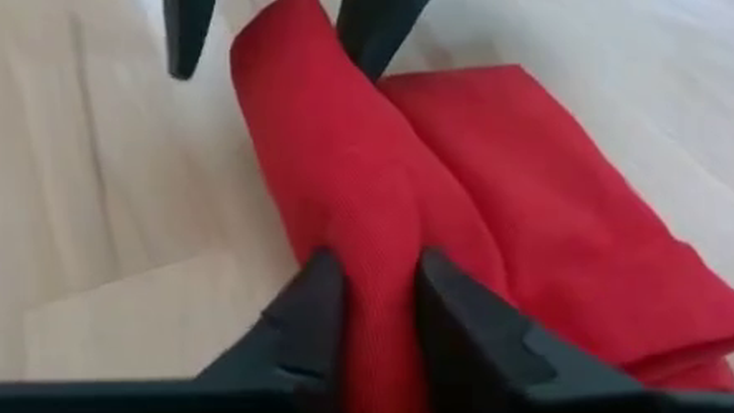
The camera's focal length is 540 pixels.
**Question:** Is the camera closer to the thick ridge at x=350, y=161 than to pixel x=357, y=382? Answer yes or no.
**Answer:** No

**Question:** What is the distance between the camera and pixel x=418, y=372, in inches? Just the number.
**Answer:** 3.6

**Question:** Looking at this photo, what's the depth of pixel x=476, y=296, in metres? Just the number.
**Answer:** 0.085

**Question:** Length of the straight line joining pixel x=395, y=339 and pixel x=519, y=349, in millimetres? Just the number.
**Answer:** 26

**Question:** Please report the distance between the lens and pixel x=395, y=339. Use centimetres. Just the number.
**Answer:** 9.0

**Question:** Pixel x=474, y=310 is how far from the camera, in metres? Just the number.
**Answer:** 0.080

